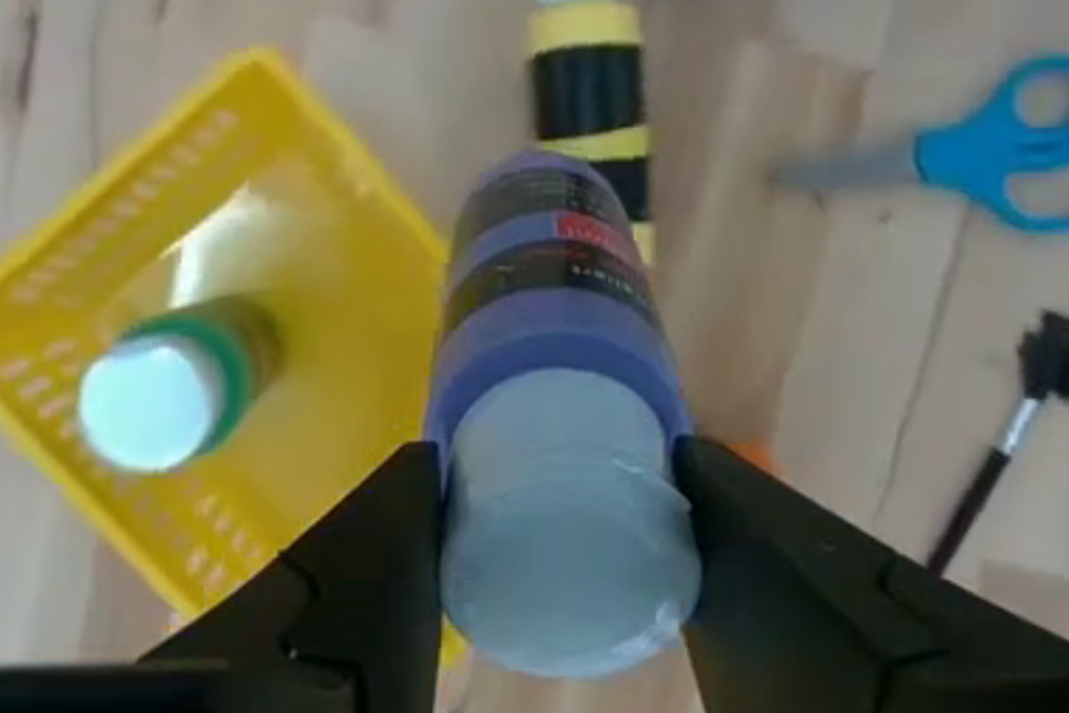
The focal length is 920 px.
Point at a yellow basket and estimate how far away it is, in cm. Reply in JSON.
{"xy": [244, 205], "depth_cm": 28.0}
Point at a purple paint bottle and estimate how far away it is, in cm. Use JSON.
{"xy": [561, 414], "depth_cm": 9.6}
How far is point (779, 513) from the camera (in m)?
0.084
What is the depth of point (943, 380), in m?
0.307
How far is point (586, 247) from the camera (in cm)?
12.8
